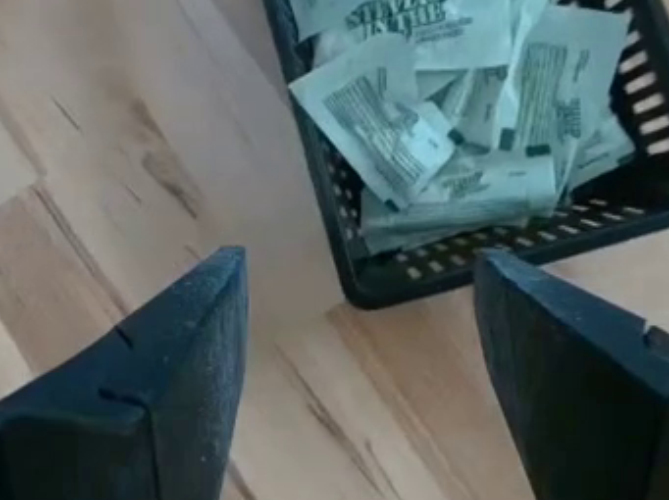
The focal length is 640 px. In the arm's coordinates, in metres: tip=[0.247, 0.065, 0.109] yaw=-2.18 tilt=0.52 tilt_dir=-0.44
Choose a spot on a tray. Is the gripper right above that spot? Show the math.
Tray: pixel (346, 279)
Going straight down, the gripper lands at: (371, 264)
Error right in the image ≈ -0.008 m
Error up in the image ≈ -0.004 m
Image right, in the arm's axes = (cos(yaw), sin(yaw)) = (cos(-2.18), sin(-2.18)) = (-0.572, -0.820)
Image up, in the arm's axes = (-sin(yaw), cos(yaw)) = (0.820, -0.572)
Move = error right × image right + error up × image up = -0.008 × (-0.572, -0.820) + (-0.004) × (0.820, -0.572) = (0.001, 0.009) m
Target = tip + move = (0.247, 0.065) + (0.001, 0.009) = (0.248, 0.074) m
Distance to move = √(0.001² + 0.009²) = 0.009 m
Lined up (within 0.02 m)? 0.009 < 0.02, so yes
